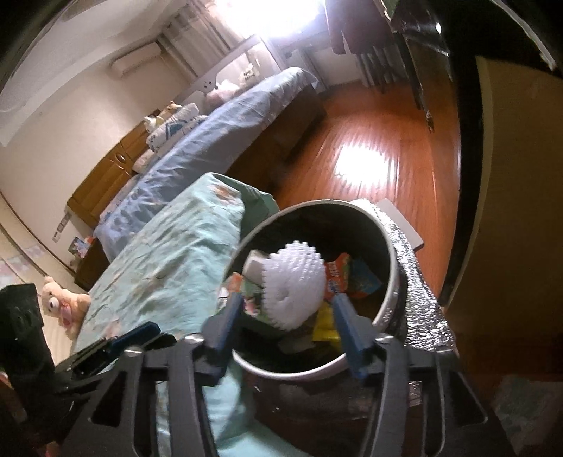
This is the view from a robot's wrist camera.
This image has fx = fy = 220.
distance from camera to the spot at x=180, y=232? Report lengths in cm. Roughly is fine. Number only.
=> 32
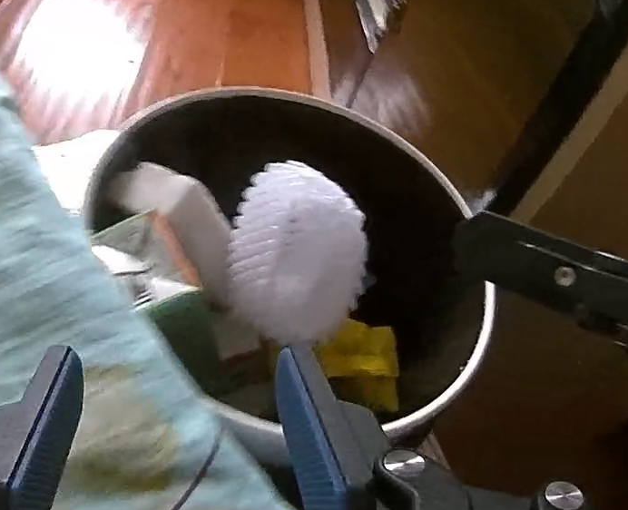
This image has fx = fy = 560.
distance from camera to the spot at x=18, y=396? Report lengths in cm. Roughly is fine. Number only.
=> 13
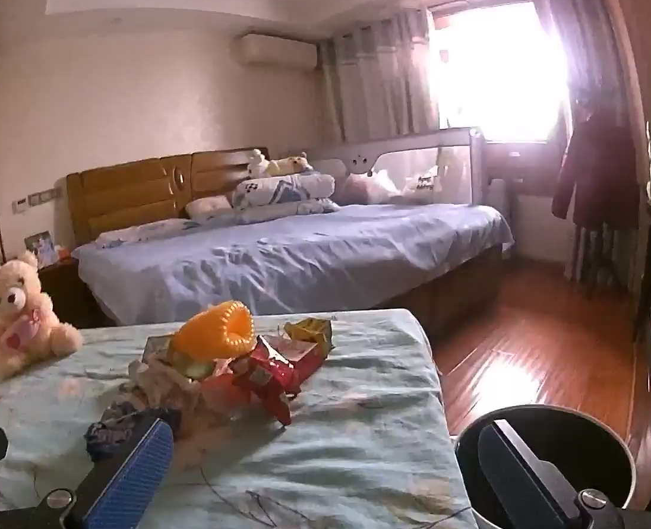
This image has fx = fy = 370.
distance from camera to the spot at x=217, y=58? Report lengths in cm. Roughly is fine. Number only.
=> 296
